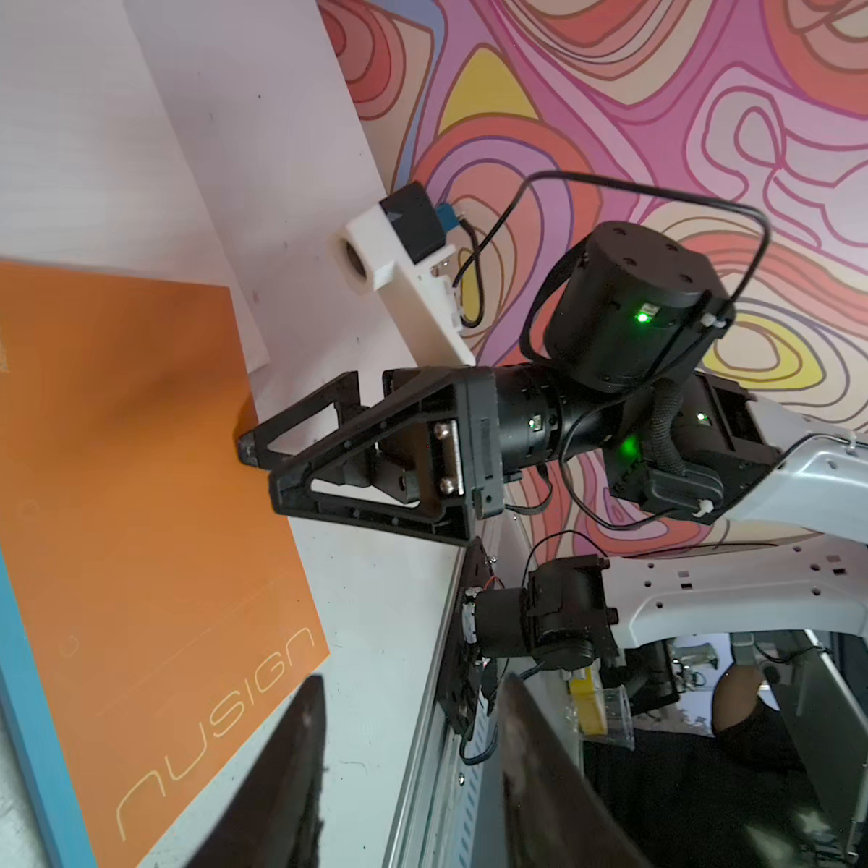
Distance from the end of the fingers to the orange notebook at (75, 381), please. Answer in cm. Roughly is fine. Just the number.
18
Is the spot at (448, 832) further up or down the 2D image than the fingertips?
down
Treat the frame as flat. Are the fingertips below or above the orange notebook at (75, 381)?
below
